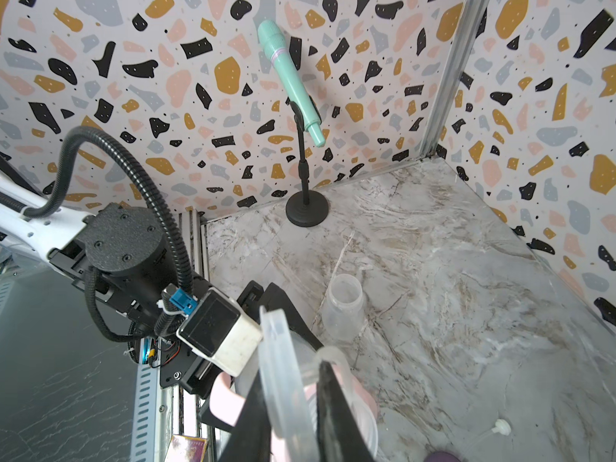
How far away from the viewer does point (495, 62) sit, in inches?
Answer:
22.7 inches.
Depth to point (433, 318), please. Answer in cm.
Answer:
51.8 centimeters.
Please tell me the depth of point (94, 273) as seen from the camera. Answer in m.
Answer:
0.183 meters.
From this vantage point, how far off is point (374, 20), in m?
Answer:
0.542 meters.
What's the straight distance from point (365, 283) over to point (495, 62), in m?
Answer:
0.525 meters.
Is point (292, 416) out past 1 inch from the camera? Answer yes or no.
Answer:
Yes.
